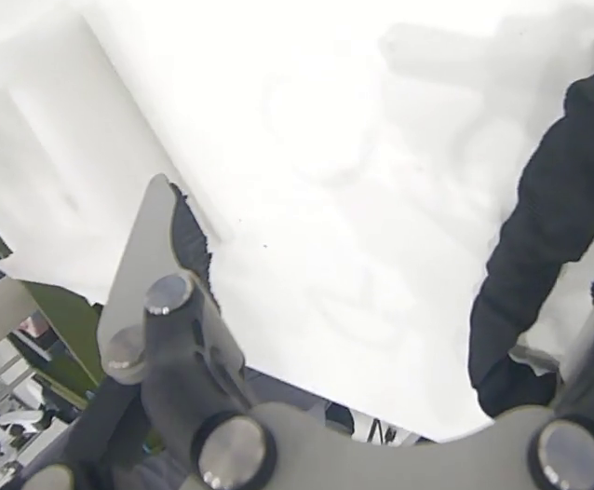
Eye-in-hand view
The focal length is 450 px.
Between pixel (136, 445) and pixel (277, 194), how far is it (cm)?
Around 17.3 centimetres.
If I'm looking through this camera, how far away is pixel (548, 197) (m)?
Around 0.135 metres.
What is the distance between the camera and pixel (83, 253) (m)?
Around 0.373 metres.
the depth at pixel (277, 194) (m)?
Around 0.250 metres.
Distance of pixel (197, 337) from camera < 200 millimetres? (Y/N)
Y.
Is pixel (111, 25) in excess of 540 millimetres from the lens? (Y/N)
N.
